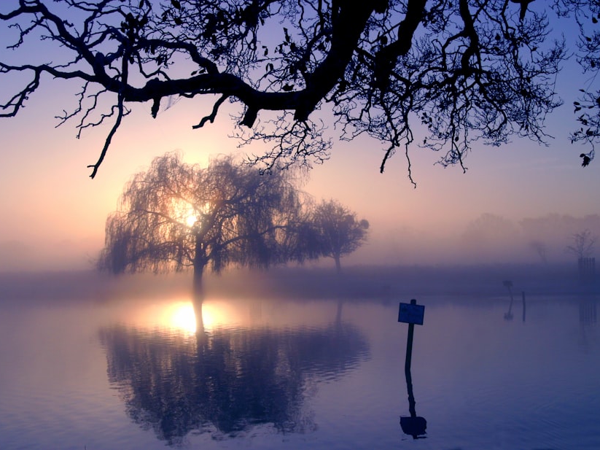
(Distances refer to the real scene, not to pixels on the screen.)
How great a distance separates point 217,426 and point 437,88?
5604mm

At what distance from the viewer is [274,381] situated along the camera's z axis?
12.0 m

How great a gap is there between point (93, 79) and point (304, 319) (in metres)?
20.3

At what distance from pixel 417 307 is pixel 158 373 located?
5.63m

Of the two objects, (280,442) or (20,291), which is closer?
(280,442)

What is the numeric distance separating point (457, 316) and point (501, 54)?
1813 cm

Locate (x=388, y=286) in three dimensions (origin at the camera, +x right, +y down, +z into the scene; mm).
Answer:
(6889, 4839, 48754)

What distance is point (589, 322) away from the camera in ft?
72.7

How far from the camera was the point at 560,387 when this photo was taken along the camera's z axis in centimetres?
1073

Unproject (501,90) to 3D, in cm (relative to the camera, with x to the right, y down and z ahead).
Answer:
(292, -196, 901)

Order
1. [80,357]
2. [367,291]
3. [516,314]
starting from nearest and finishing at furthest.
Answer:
[80,357] → [516,314] → [367,291]

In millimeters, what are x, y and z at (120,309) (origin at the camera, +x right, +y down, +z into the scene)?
(-9800, 4626, 34588)

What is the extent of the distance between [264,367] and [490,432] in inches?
253

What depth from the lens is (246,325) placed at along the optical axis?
23461 millimetres

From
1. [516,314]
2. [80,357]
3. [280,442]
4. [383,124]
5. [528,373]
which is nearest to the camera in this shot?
[280,442]

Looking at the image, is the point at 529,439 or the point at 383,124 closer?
the point at 529,439

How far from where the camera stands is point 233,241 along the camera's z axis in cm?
3798

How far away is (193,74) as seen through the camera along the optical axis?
6819mm

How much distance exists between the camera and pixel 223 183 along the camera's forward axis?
38908 millimetres

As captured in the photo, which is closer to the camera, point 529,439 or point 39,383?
point 529,439

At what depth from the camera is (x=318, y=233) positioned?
4129cm

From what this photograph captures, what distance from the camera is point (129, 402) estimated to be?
34.4 feet

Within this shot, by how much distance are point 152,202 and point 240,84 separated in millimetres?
31760
